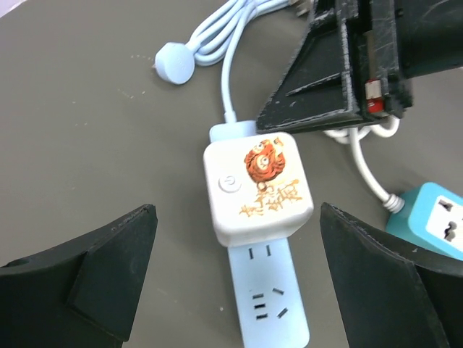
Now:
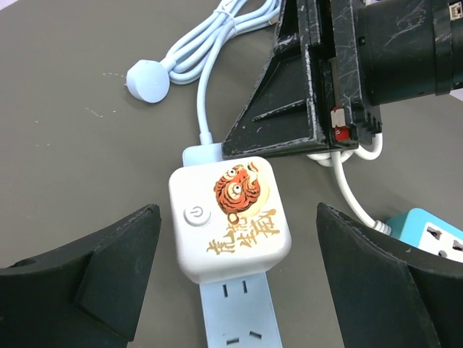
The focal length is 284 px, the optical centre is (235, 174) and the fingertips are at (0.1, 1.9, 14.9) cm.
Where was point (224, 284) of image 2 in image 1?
[250, 247]
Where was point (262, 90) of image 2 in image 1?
[296, 65]
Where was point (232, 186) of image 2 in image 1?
[260, 158]
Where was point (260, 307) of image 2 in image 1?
[282, 267]
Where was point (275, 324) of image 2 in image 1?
[295, 282]
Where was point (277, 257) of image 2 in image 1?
[300, 221]
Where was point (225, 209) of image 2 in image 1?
[254, 179]
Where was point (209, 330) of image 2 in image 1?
[237, 287]
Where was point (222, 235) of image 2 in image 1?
[252, 201]
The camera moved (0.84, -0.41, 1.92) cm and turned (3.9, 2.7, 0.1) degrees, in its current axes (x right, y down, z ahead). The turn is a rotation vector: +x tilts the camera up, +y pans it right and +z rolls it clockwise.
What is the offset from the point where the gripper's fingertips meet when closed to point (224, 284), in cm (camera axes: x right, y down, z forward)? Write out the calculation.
Same point in image 1: (250, 247)
Lens distortion: small
With the camera's turn undone = (250, 247) rotated by (-3.9, -2.7, -0.1) degrees = (237, 268)
Disparity in y = 268 − 284 = -16 px
Pixels from centre = 268 − 174 = 94 px
Depth = (focal length × move down − pixels from centre × move ahead) ÷ disparity = (284 × (-0.41) − 94 × 1.92) ÷ (-16) = (-116.44 − 180.48) ÷ (-16) = -296.92 ÷ (-16) = 18.6 cm
Right of the camera = (x − centre x) × depth ÷ focal length = (224 − 235) × 18.6 ÷ 284 = -0.7 cm
Down from the camera = (y − centre y) × depth ÷ focal length = (284 − 174) × 18.6 ÷ 284 = 7.2 cm
From the fingertips = (right, down, depth) − fingertips = (-0.7, 7.2, 18.6) − (0.1, 1.9, 14.9) = (-0.8, 5.3, 3.7) cm
Would the fingertips close on that exact spot? no
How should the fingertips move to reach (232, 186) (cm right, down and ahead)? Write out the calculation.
Same point in image 1: (260, 158)
Lens distortion: small
With the camera's turn undone = (260, 158) rotated by (-3.9, -2.7, -0.1) degrees = (247, 177)
Disparity in x = 247 − 232 = 15 px
Pixels from centre = 247 − 235 = 12 px
Depth = (focal length × move right − pixels from centre × move ahead) ÷ disparity = (284 × 0.84 − 12 × 1.92) ÷ 15 = (238.56 − 23.04) ÷ 15 = 215.52 ÷ 15 = 14.4 cm
Right of the camera = (x − centre x) × depth ÷ focal length = (232 − 235) × 14.4 ÷ 284 = -0.2 cm
Down from the camera = (y − centre y) × depth ÷ focal length = (186 − 174) × 14.4 ÷ 284 = 0.6 cm
From the fingertips = (right, down, depth) − fingertips = (-0.2, 0.6, 14.4) − (0.1, 1.9, 14.9) = (-0.3, -1.3, -0.5) cm
Would the fingertips close on that exact spot? maybe
